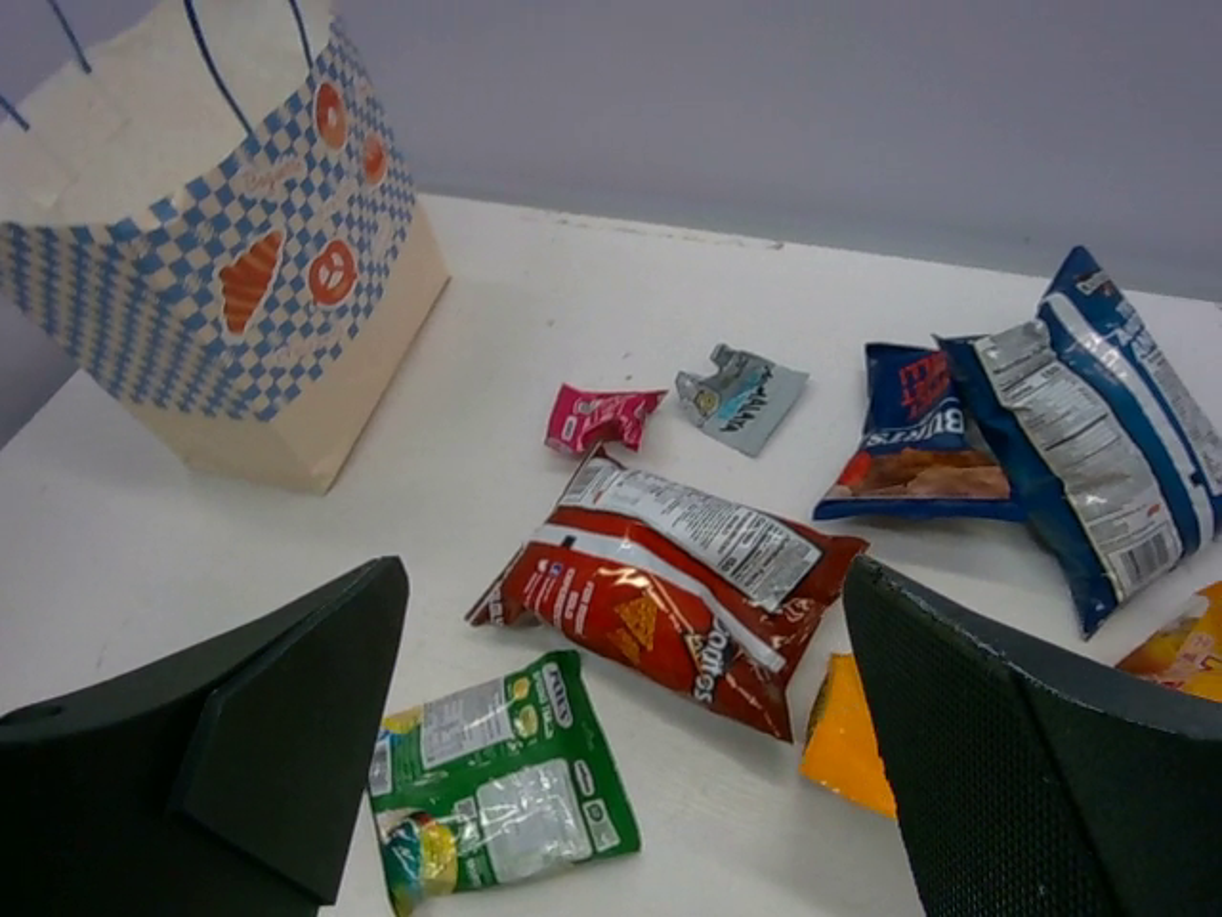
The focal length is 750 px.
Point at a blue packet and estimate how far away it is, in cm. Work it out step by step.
Position in the image: (1110, 453)
Opposite edges: (1013, 329), (1172, 567)
Size in pixels = √((1172 - 1013)² + (567 - 329)²) = 286 px
Real size ≈ 18.4 cm
Distance from the camera = focal length · real size / size in pixels = 750 · 18.4 / 286 = 48.3 cm
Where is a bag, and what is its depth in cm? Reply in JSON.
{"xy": [218, 237], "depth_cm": 46.2}
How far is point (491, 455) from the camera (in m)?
0.640
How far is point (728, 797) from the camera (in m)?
0.466
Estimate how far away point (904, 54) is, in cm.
60.7
